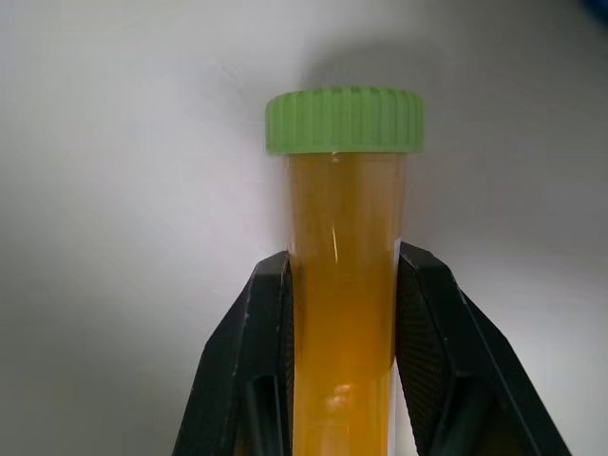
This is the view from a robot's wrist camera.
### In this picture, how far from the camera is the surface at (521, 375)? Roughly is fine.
Looks like 6 cm.

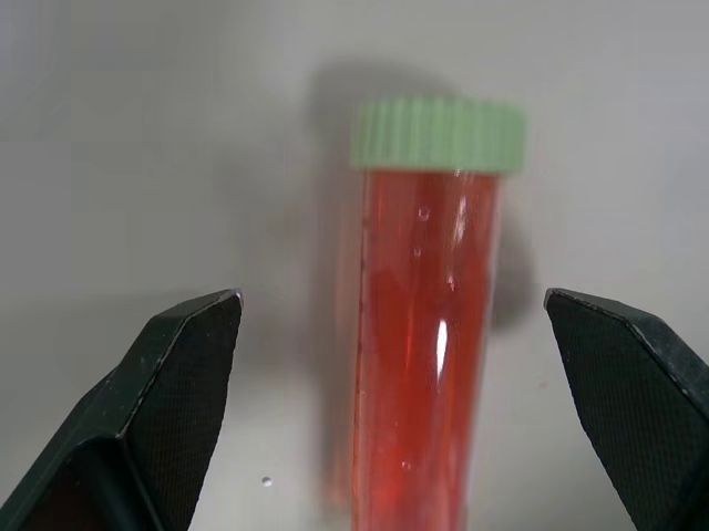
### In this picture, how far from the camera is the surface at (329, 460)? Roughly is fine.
Looks like 12 cm.

